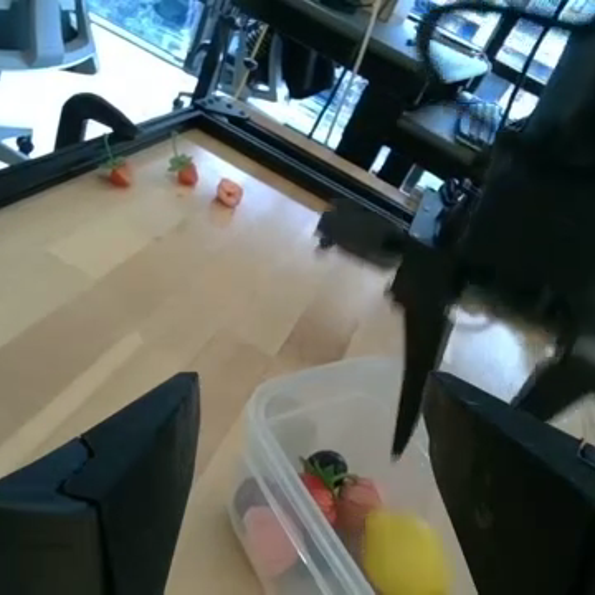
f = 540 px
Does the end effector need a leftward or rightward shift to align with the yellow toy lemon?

right

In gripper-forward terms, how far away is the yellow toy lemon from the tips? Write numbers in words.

twelve centimetres

